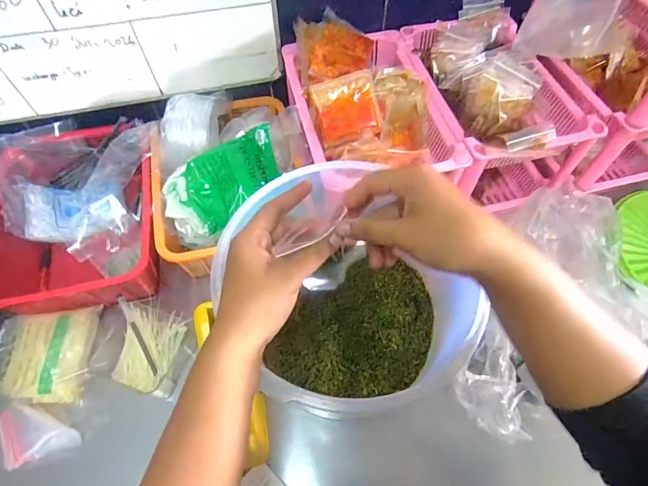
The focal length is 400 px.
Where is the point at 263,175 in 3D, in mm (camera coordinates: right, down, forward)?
(-86, -97, 572)

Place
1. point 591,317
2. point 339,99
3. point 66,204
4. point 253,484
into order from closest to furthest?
1. point 591,317
2. point 253,484
3. point 339,99
4. point 66,204

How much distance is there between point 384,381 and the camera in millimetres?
465

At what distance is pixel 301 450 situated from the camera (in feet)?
2.360

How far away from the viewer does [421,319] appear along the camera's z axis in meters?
0.503

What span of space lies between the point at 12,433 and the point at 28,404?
35 mm

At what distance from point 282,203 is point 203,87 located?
416 millimetres

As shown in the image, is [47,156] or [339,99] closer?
[339,99]

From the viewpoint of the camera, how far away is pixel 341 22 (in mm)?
624

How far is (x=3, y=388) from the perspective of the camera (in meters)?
0.531

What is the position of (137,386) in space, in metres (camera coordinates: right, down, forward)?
(-0.247, 0.190, 0.531)

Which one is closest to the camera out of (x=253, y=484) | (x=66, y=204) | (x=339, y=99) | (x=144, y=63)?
(x=253, y=484)

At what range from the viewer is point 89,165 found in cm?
68.7

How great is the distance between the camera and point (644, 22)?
1.695 feet

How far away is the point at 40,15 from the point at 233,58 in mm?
254

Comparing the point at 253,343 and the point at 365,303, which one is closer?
the point at 253,343

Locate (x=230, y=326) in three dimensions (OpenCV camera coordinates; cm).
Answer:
(-7.0, 6.2, 29.8)

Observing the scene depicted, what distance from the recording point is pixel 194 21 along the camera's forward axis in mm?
589

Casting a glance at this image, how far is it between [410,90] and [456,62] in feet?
0.271

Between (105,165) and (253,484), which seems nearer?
(253,484)

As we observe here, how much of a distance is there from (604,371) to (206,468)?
0.935 feet

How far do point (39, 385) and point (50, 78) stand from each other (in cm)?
43.3

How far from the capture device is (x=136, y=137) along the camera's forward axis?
65.8 cm
